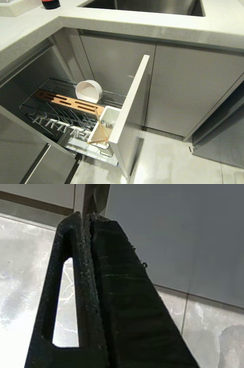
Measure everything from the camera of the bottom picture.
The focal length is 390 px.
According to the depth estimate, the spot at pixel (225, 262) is 26 inches from the camera.
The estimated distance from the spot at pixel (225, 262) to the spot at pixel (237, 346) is 9 inches.
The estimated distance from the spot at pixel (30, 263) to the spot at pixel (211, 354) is 16 inches.
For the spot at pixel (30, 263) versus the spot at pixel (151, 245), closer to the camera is the spot at pixel (151, 245).
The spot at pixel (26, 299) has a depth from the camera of 31 inches.
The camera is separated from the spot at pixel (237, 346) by 32 inches.
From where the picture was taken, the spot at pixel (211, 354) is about 33 inches away.
